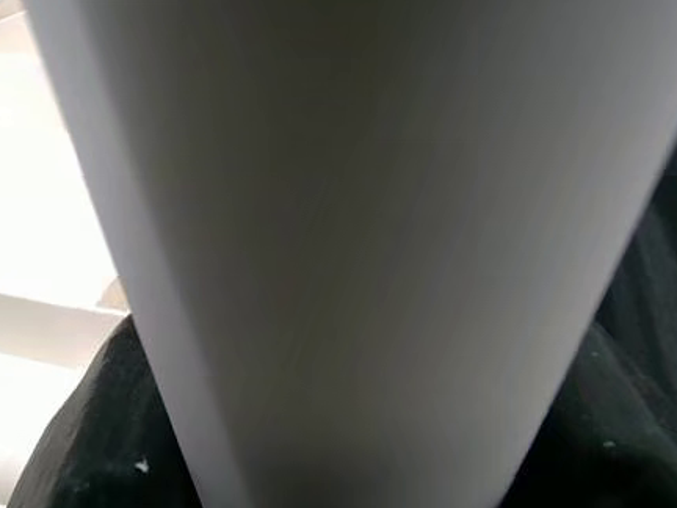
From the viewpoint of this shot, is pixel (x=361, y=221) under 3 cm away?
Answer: No.
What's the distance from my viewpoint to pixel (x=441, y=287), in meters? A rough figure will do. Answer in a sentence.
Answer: Pixel (x=441, y=287) has a depth from the camera of 0.06 m.
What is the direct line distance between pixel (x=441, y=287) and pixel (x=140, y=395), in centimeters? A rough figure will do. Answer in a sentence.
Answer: The vector from pixel (x=441, y=287) to pixel (x=140, y=395) has a length of 3 cm.
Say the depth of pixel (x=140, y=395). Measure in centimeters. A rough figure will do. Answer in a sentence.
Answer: The camera is separated from pixel (x=140, y=395) by 6 cm.
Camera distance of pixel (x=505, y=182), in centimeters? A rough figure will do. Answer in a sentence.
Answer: From the viewpoint of this photo, pixel (x=505, y=182) is 5 cm away.
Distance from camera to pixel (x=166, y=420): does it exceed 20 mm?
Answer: Yes.
